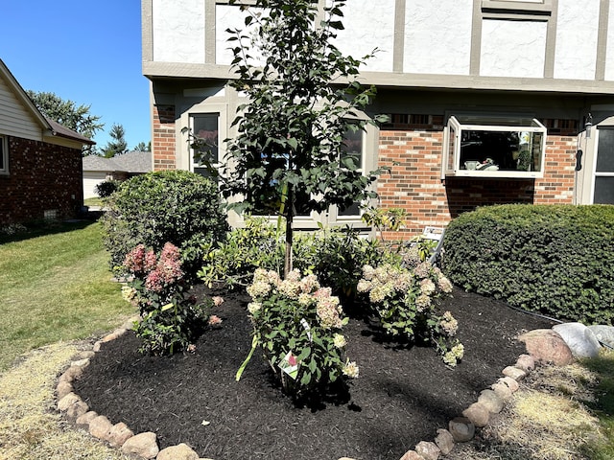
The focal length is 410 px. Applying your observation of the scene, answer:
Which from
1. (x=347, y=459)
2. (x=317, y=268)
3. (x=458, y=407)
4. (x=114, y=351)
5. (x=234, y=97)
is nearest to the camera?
(x=347, y=459)

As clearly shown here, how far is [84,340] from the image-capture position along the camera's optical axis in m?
3.99

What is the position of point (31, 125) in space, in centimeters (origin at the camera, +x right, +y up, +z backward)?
(-840, 320, -1249)

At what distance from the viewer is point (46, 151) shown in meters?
13.3

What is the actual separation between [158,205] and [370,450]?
12.1 ft

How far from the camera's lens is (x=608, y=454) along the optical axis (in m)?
2.45

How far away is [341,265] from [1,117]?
37.5 ft

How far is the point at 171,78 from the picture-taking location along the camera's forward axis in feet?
20.3

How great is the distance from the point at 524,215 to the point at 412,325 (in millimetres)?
2485

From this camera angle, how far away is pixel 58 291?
5707 millimetres

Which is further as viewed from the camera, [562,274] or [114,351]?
[562,274]

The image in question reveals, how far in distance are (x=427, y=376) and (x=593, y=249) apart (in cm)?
259

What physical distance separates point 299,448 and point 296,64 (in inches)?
104

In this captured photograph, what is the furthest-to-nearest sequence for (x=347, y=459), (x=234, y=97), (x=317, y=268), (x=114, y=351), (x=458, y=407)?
(x=234, y=97) → (x=317, y=268) → (x=114, y=351) → (x=458, y=407) → (x=347, y=459)

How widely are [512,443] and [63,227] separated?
41.6ft

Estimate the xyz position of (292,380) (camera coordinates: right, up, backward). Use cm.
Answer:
(-9, -96, -261)

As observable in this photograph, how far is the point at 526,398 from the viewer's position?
3.04 metres

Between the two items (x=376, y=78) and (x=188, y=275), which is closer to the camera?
(x=188, y=275)

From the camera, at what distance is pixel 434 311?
3684 mm

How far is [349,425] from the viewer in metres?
2.44

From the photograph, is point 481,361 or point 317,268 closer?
point 481,361

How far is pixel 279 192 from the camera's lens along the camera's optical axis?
323cm

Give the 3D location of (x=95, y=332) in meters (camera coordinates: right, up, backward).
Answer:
(-2.17, -1.05, -4.21)
